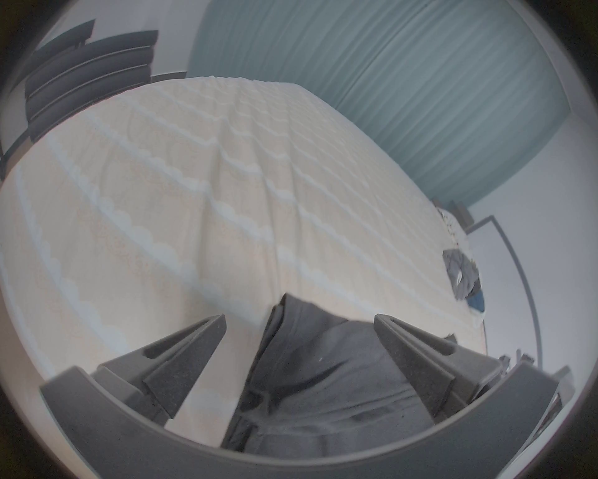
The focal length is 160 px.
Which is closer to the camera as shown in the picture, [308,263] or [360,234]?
[308,263]

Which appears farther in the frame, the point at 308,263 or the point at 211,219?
the point at 308,263

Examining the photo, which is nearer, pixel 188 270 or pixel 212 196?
pixel 188 270

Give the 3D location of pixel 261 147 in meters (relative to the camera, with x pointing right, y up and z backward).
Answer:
(-0.062, 0.154, -0.246)

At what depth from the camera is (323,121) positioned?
0.536 m

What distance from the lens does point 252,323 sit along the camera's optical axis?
12.7 centimetres

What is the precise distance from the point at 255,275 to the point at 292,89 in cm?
95.6

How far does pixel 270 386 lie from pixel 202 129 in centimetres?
33.6

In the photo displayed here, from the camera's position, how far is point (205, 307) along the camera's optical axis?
0.371 feet

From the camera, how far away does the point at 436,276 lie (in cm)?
41.2

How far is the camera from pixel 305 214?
0.222 meters

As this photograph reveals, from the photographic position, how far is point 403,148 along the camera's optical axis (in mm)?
1127

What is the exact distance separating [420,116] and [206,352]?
5.437 feet

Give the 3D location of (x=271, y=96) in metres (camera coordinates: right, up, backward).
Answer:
(-0.092, 0.484, -0.433)

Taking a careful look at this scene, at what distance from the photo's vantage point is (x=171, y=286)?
0.106 metres

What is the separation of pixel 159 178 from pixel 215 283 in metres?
0.132

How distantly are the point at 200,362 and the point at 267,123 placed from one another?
401mm

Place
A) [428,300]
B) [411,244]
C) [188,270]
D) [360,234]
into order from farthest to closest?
[411,244] → [428,300] → [360,234] → [188,270]

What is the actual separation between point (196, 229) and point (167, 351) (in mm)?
113

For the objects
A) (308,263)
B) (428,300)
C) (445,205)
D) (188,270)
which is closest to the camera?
(188,270)

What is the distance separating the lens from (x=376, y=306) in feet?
0.696

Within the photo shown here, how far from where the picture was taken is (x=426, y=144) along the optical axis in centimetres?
102.3

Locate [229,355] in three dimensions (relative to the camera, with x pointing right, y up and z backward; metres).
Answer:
(-0.054, -0.092, -0.105)
